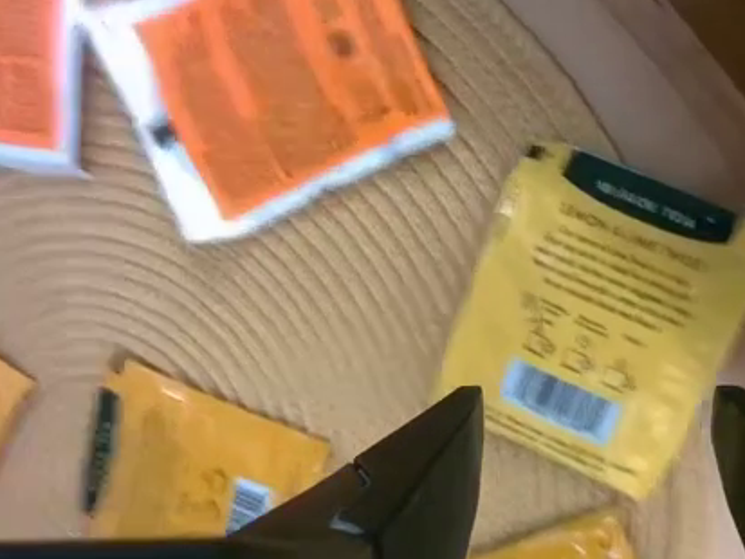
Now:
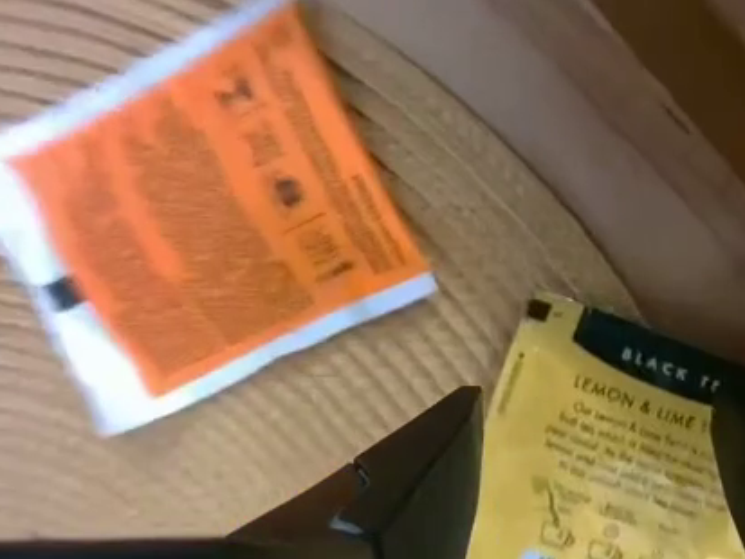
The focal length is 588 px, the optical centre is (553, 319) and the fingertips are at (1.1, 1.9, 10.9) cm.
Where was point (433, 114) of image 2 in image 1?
out of view
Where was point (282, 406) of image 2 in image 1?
[324, 235]
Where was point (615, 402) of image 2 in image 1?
[593, 226]
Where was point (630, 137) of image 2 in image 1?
[616, 13]
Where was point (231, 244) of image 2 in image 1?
[296, 91]
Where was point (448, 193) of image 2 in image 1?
[469, 57]
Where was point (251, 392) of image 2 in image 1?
[301, 221]
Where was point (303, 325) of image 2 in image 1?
[347, 162]
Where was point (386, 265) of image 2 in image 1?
[416, 111]
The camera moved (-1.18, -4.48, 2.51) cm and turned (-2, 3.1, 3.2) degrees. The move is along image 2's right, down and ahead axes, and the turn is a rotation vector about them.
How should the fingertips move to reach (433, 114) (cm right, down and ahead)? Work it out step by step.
In image 1: out of view, so can't triangulate
Depth ~ 11.6 cm
Right of the camera = (x - centre x) * depth / focal length = (433 - 553) * 11.6 / 588 = -2.4 cm
Down from the camera = (y - centre y) * depth / focal length = (114 - 319) * 11.6 / 588 = -4.0 cm
From the fingertips = (right, down, depth) - fingertips = (-2.4, -4.0, 11.6) - (1.1, 1.9, 10.9) = (-3.5, -5.9, 0.7) cm
If I closed now, would that point be between the fingertips? no
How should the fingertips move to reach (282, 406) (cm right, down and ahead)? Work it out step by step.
In image 1: (324, 235)
Lens distortion: small
With the camera's turn undone = (324, 235) rotated by (2, -3.1, -3.2) degrees = (280, 226)
Shift in y = 226 - 406 = -180 px
Pixels from centre = 226 - 319 = -93 px
Depth = (focal length * move down - pixels from centre * move ahead) / shift = (588 * (-4.48) - (-93) * 2.51) / (-180) = (-2634.24 - (-233.43)) / (-180) = -2400.81 / (-180) = 13.3 cm
Right of the camera = (x - centre x) * depth / focal length = (282 - 553) * 13.3 / 588 = -6.1 cm
Down from the camera = (y - centre y) * depth / focal length = (406 - 319) * 13.3 / 588 = 2.0 cm
From the fingertips = (right, down, depth) - fingertips = (-6.1, 2.0, 13.3) - (1.1, 1.9, 10.9) = (-7.2, 0.1, 2.4) cm
If I closed now, would that point be between the fingertips? no
